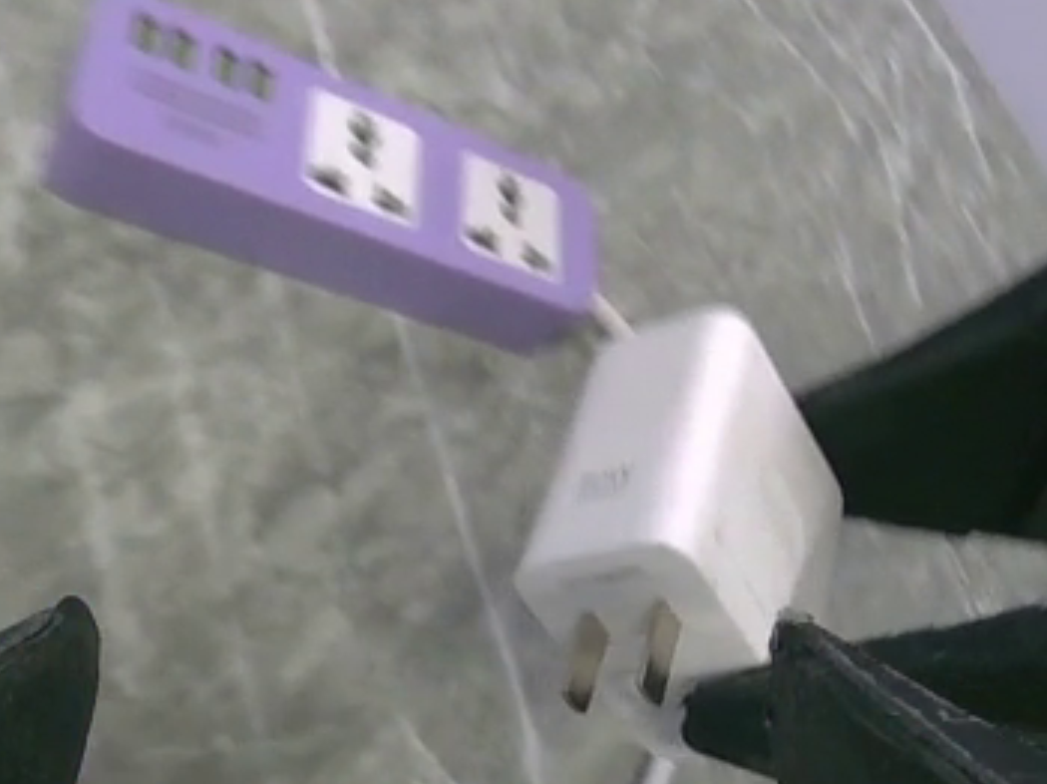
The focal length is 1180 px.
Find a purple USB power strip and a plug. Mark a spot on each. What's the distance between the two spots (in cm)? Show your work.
Purple USB power strip: at (201, 136), depth ~ 29.7 cm
Plug: at (695, 507), depth ~ 17.2 cm
Gap across the image ~ 13.8 cm
Depth gap = 29.7 - 17.2 = 12.5 cm
Distance = sqrt(gap across the image**2 + depth gap**2) = sqrt(13.8**2 + 12.5**2) = 18.6 cm
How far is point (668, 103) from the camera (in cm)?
46.3
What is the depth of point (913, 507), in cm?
22.8
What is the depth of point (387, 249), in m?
0.32
